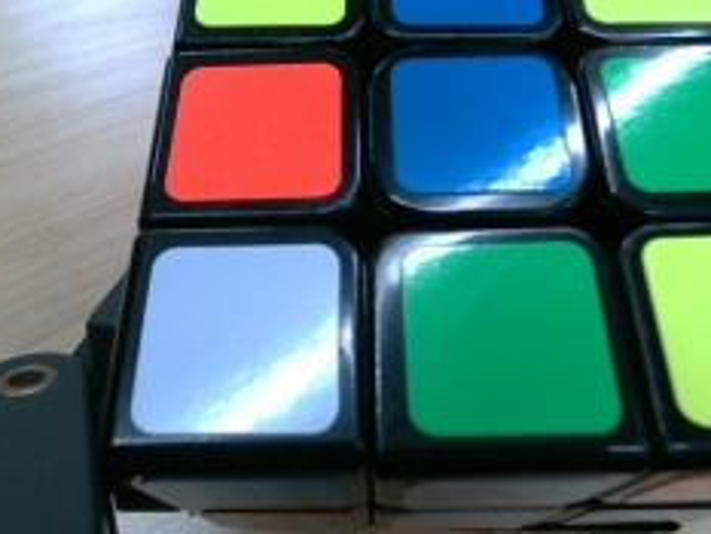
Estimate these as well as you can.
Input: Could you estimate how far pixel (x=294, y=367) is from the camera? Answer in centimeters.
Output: Maybe 6.1 centimeters.
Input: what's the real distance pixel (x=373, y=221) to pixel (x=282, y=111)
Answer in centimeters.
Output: Roughly 1.6 centimeters.
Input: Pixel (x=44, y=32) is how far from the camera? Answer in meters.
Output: Estimated at 0.194 meters.
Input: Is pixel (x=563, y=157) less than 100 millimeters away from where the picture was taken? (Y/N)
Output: Y
